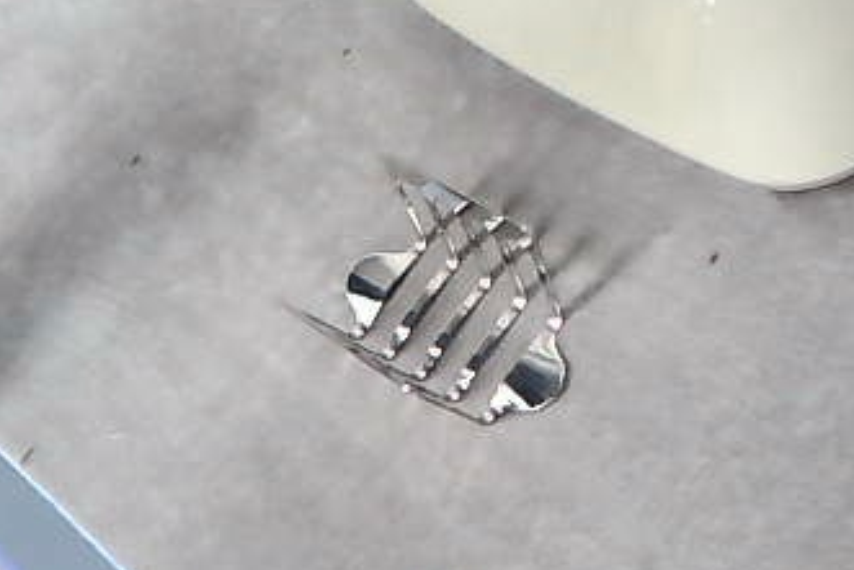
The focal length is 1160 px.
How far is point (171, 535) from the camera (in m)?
0.506
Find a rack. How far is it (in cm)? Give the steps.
Position in the image: (460, 295)
Edges: (410, 390), (517, 219)
Size in the image = sqrt((517 - 410)^2 + (390 - 219)^2) = 202 px
Real size ≈ 8.5 cm
Depth = focal length * real size / size in the image = 1160 * 8.5 / 202 = 48.8 cm
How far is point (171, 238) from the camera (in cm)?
55.9
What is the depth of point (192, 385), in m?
0.527
